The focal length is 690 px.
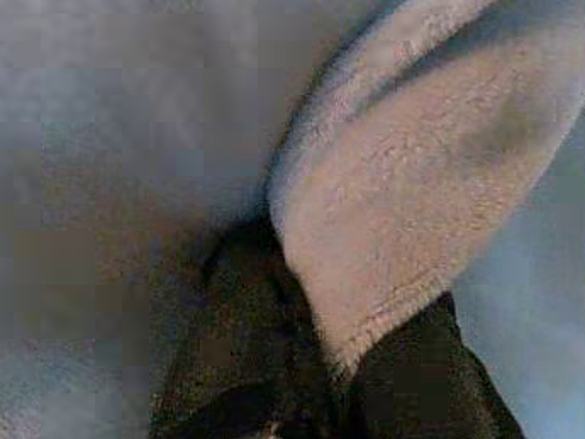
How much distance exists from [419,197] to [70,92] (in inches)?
1.44

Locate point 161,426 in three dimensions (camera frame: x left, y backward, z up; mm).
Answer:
(12, -64, -19)

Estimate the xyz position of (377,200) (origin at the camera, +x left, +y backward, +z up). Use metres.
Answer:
(-0.009, -0.073, 0.002)

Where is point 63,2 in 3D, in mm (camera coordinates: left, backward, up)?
(21, -60, 20)

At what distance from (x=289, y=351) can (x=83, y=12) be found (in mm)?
37

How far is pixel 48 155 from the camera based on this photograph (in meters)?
0.066

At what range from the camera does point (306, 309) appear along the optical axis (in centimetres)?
7.2

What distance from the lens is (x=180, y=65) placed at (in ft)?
0.224

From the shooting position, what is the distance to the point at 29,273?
7.3 centimetres

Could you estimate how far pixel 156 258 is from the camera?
0.270ft

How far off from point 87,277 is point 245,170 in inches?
0.86

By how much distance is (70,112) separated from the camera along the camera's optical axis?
0.065 meters

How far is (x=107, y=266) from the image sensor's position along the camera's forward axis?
0.258 feet

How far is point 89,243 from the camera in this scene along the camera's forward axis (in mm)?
76

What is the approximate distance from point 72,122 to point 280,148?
0.025 m

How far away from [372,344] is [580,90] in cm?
3.7

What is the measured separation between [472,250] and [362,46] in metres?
0.024

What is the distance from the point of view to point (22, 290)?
0.241 feet
